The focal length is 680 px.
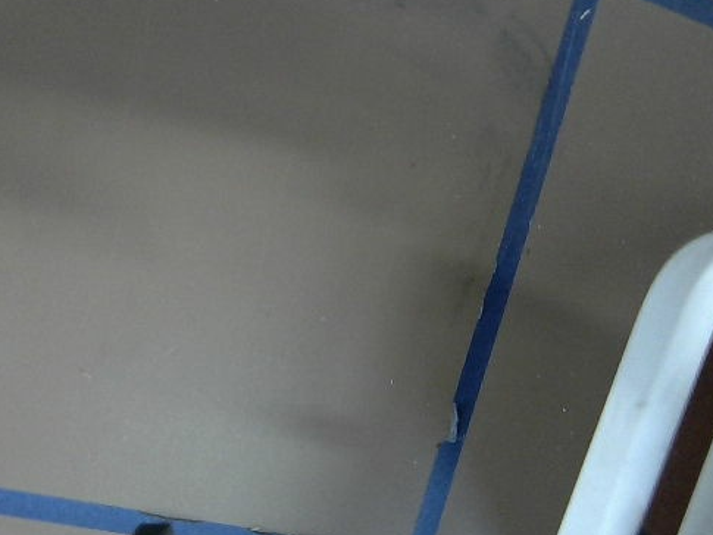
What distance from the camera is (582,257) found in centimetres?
27.4

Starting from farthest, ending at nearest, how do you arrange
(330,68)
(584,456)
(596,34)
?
(584,456)
(596,34)
(330,68)

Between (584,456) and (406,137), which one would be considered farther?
(584,456)

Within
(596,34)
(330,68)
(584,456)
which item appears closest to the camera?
(330,68)

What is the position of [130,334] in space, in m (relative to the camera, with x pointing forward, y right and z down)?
(0.237, -0.080, 0.024)

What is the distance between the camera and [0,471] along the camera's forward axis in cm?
23.3

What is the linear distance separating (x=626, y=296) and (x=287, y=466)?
15.3 centimetres

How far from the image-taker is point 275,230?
24.3 cm

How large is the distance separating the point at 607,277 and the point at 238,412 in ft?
0.511

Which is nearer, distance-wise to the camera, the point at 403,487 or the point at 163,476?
the point at 163,476

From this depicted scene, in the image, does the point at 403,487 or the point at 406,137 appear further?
the point at 403,487

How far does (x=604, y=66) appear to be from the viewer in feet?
0.865

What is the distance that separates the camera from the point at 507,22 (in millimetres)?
252

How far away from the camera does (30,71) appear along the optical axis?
0.217 meters

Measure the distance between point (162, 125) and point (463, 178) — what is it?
11.0 centimetres

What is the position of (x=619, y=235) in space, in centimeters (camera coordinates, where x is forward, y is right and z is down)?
(27.6, 10.5, -1.3)

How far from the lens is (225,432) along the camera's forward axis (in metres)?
0.250

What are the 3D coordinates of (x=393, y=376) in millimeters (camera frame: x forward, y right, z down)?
(262, 14, 42)

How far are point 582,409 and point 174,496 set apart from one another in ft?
0.549

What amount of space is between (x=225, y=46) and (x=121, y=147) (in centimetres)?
4.9

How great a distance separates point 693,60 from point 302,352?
190mm

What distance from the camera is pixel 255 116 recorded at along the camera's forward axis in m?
0.236

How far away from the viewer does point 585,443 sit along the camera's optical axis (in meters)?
0.287
